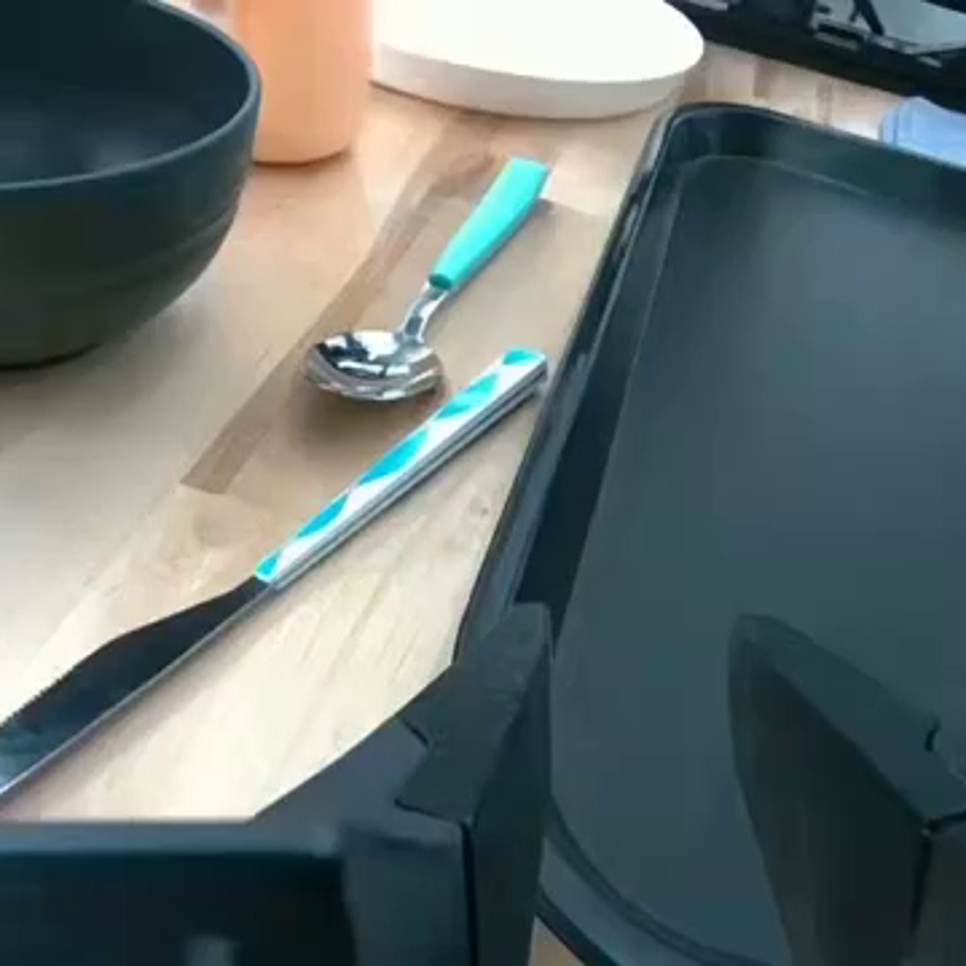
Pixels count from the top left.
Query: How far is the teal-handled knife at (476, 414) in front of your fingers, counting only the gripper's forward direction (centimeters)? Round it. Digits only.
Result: 15
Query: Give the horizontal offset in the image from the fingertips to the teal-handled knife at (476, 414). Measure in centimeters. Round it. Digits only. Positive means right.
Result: -4
